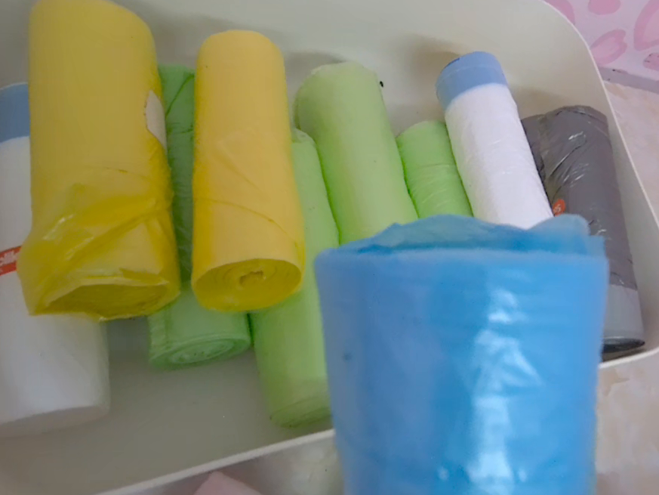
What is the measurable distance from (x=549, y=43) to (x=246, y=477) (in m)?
0.332

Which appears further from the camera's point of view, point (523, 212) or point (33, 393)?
point (523, 212)

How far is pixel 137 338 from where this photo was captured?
287 mm

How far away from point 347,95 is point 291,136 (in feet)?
0.194

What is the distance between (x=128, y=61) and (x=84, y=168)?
2.34 inches

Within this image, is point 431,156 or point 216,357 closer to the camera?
point 216,357

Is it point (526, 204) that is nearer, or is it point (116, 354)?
point (526, 204)

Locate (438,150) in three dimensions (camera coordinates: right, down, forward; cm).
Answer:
(6.8, -5.6, 30.7)

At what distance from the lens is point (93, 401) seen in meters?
0.241

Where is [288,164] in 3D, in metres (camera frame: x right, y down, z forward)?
(-0.017, -0.037, 0.252)

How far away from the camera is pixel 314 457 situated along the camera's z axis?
0.913 ft

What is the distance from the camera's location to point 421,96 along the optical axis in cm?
38.3

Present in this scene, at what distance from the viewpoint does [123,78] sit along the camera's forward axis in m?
0.252

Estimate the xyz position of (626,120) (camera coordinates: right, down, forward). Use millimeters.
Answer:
(279, -113, 425)

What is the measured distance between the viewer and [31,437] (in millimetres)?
266

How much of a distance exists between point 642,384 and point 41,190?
36.2 centimetres

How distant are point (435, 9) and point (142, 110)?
20.1 centimetres

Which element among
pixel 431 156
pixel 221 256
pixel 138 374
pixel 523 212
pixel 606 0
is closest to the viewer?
pixel 221 256

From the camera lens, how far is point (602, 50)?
45.7 centimetres

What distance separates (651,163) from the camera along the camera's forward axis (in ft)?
1.352

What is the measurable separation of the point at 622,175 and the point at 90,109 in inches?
11.60

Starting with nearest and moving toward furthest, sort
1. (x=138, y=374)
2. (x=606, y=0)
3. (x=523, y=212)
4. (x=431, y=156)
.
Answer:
(x=523, y=212), (x=138, y=374), (x=431, y=156), (x=606, y=0)

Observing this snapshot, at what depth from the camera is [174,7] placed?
0.327 meters
